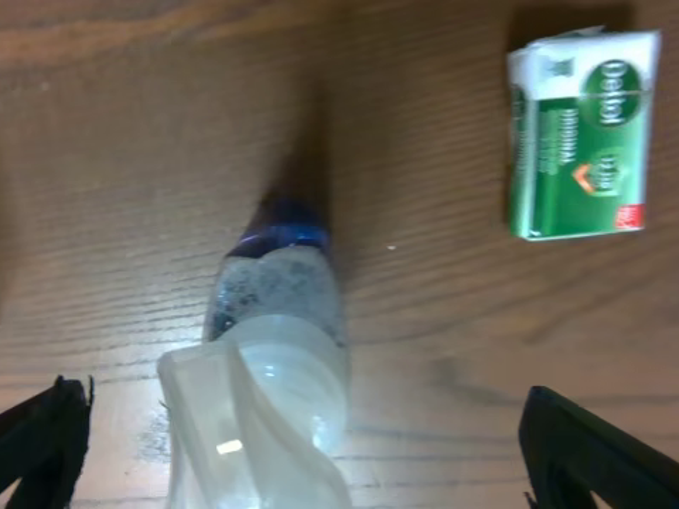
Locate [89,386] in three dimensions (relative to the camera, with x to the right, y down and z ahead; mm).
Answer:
(-140, 74, 247)

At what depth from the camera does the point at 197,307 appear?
0.240 m

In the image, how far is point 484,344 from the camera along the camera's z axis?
0.258m

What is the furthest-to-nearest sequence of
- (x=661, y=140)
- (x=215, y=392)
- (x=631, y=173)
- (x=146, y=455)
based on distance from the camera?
(x=146, y=455) → (x=661, y=140) → (x=631, y=173) → (x=215, y=392)

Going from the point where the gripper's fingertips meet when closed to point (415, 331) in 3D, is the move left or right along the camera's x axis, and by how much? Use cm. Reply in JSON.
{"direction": "right", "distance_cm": 4.8}

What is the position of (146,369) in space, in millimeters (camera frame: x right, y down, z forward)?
(-107, 64, 247)

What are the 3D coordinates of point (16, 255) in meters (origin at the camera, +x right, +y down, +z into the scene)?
(-0.169, 0.000, 0.226)

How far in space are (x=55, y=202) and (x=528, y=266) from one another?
24.6 centimetres

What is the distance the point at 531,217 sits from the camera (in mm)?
216

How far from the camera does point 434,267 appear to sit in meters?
0.245

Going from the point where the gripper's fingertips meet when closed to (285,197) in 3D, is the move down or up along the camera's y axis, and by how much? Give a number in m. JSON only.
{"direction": "up", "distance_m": 0.063}

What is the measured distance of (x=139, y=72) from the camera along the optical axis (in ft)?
0.690

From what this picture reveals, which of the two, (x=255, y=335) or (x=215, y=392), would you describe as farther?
(x=255, y=335)

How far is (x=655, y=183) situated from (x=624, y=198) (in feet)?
0.145

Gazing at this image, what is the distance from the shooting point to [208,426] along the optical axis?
0.071 meters

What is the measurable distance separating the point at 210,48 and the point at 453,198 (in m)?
0.139

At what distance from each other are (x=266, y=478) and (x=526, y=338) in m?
0.217

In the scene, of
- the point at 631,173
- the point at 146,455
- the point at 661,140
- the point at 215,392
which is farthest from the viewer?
the point at 146,455

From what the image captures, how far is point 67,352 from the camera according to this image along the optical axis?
0.790 feet

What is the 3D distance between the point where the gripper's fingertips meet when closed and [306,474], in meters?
0.016

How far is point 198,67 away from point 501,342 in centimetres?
21.2

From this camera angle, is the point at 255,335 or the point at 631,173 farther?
the point at 631,173

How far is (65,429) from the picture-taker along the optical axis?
8.3 centimetres

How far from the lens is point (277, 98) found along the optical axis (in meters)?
0.218

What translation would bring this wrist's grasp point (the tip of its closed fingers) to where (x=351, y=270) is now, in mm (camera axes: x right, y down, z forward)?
(14, -26, 147)

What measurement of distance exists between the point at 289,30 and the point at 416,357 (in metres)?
0.179

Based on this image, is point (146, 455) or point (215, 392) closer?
point (215, 392)
